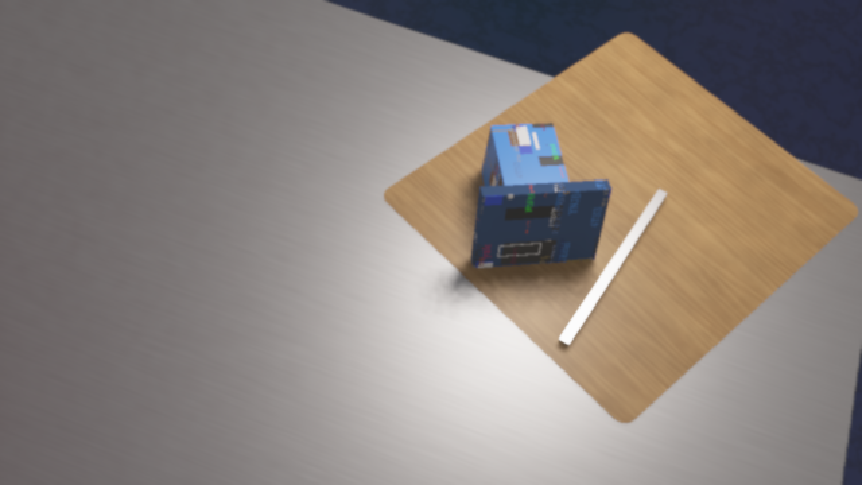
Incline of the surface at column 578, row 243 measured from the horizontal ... 78°
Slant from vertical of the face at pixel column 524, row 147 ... 90°
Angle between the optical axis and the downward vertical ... 35°
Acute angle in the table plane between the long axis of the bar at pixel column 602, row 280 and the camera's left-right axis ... 58°
